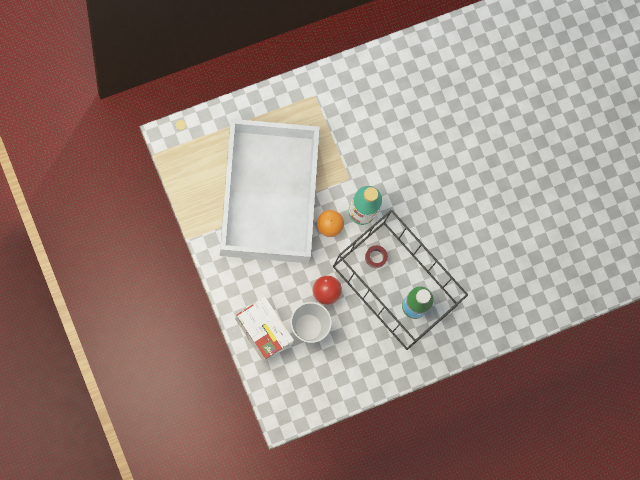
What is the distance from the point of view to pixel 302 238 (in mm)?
3731

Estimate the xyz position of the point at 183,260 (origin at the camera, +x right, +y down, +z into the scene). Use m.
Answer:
(-0.364, 0.055, 4.399)

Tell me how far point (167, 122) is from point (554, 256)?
93.8cm

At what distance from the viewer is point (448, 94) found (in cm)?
383.8

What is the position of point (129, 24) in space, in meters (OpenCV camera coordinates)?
(-0.460, -0.520, 3.979)

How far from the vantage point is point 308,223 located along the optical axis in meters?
3.666

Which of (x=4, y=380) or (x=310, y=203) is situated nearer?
(x=310, y=203)

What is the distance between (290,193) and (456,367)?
54.4 cm

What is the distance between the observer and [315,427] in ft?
11.973

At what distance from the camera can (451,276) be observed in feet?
11.854

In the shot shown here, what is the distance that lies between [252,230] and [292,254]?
0.131 m

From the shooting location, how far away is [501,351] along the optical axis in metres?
3.724

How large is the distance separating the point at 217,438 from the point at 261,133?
0.948 meters

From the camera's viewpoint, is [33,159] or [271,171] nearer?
[271,171]

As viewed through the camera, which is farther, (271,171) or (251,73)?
(251,73)

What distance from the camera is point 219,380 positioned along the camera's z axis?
434.3 cm

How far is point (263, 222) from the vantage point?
373.1 cm
